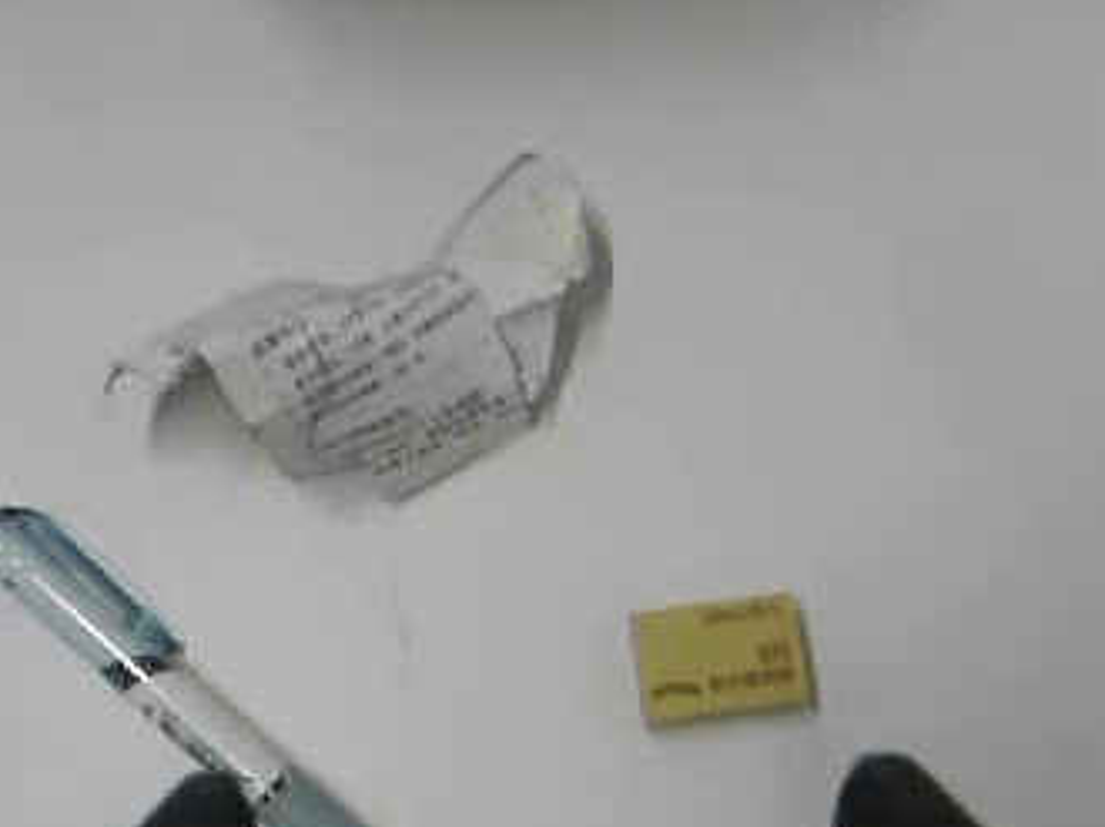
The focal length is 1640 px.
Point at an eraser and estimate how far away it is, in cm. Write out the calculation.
Position in the image: (724, 661)
Edges: (638, 673), (807, 648)
Apparent size = √((807 − 638)² + (673 − 648)²) = 171 px
Actual size ≈ 3.2 cm
Distance = focal length × actual size ÷ apparent size = 1640 × 3.2 ÷ 171 = 30.7 cm
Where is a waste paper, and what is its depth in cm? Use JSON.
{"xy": [366, 359], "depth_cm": 29.6}
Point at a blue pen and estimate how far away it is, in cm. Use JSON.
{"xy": [209, 741], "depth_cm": 31.0}
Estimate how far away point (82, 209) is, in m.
0.340
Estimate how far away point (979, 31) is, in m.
0.342
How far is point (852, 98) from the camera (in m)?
0.340
